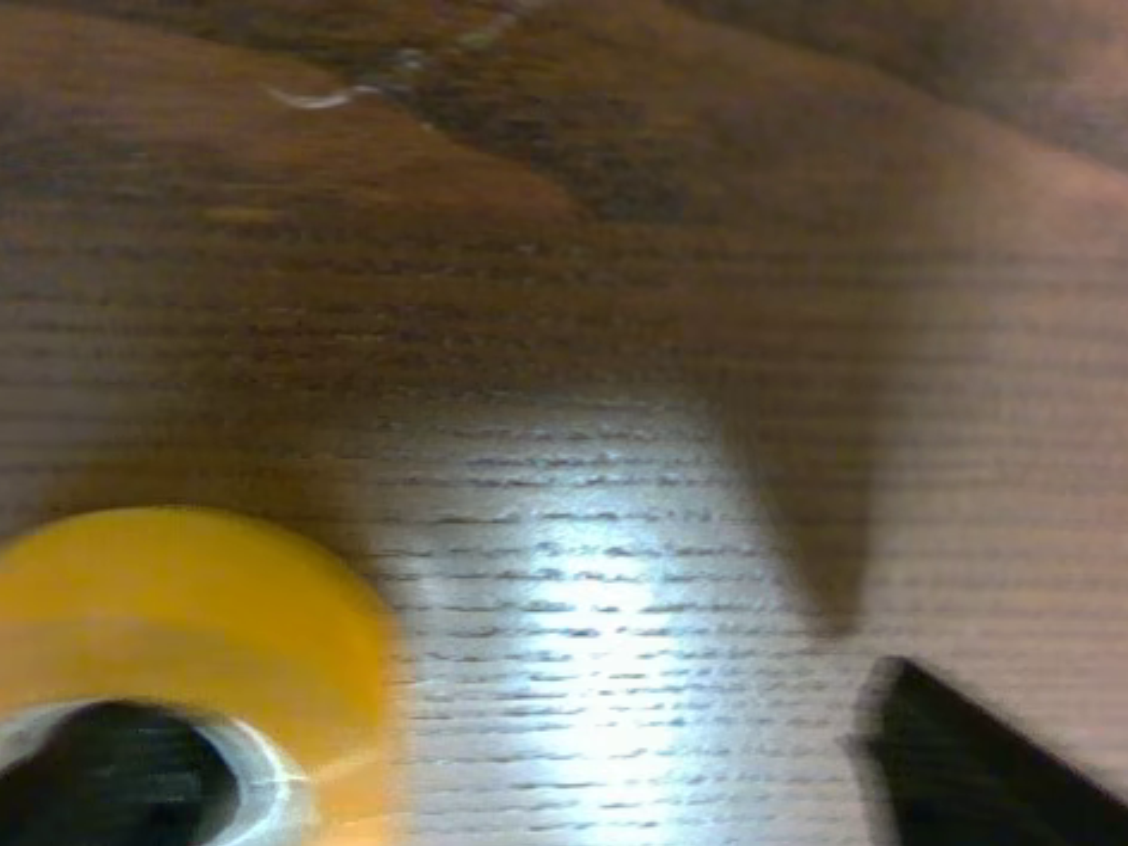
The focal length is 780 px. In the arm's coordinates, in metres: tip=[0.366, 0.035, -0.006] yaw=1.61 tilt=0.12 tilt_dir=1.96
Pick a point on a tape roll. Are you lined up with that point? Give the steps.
Tape roll: at (178, 608)
Going straight down, the gripper lands at: (523, 668)
Offset right in the image ≈ -0.035 m
Offset up in the image ≈ 0.023 m
Image right, in the arm's axes = (cos(yaw), sin(yaw)) = (cos(1.61), sin(1.61)) = (-0.039, 0.999)
Image up, in the arm's axes = (-sin(yaw), cos(yaw)) = (-0.999, -0.039)
Move = offset right × image right + offset up × image up = -0.035 × (-0.039, 0.999) + 0.023 × (-0.999, -0.039) = (-0.022, -0.036) m
Goal = tip + move = (0.366, 0.035) + (-0.022, -0.036) = (0.344, -0.001) m
Distance to move = √((-0.022)² + (-0.036)²) = 0.042 m
Lined up (within 0.02 m)? 0.042 ≥ 0.02, so no
